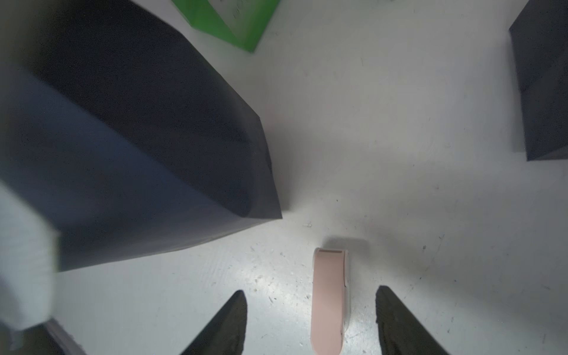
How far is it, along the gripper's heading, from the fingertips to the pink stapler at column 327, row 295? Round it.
Close to 3 cm.
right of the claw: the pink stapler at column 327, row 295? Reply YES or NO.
YES
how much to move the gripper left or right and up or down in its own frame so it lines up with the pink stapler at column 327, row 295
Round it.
Move the gripper 2 cm right and 4 cm down.
